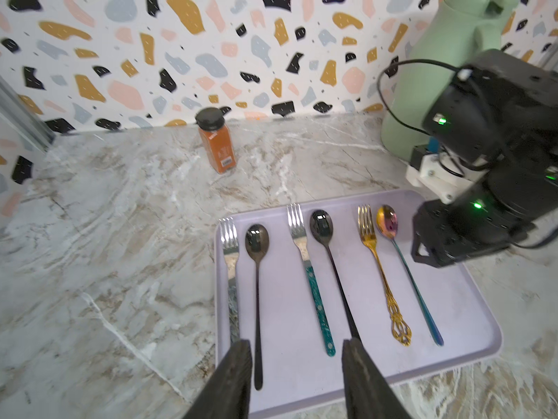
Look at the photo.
**Relative to where the hand is now, is the gold fork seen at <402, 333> left or right?**
Right

**Relative to where the hand is now, is the teal handle seen at <330, 348> left or right?**
Right

**Relative to where the hand is now, is the black spoon seen at <258, 234> left or right?**
Left

**How does the arm need to move the fingertips, in the gripper frame, to reach the lilac tray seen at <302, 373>?**
Right: 0.002 metres, down: 0.204 metres and forward: 0.112 metres

